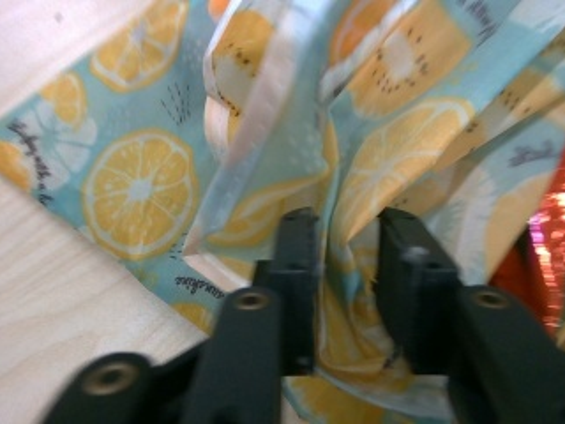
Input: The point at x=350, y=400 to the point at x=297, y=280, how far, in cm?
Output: 9.5 centimeters
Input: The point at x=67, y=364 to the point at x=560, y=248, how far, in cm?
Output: 18.7 centimeters
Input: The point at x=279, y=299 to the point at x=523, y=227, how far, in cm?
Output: 8.4 centimeters
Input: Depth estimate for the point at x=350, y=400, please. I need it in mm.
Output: 146 millimeters
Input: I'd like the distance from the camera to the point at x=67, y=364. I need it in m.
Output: 0.161 meters
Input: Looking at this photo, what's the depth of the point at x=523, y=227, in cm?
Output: 11.0 centimeters
